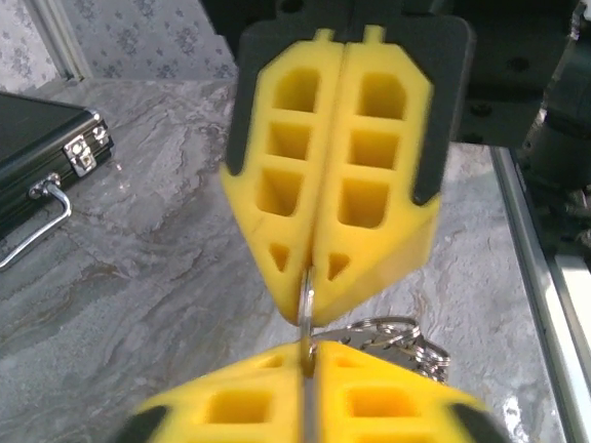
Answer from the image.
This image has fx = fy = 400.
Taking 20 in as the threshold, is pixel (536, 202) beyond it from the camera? No.
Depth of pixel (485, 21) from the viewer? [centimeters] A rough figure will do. I'd estimate 11 cm.
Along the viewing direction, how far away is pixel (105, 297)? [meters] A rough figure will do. About 0.33 m from the camera.
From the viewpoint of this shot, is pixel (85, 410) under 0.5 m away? Yes.
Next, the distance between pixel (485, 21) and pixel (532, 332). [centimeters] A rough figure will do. Just about 25 cm.
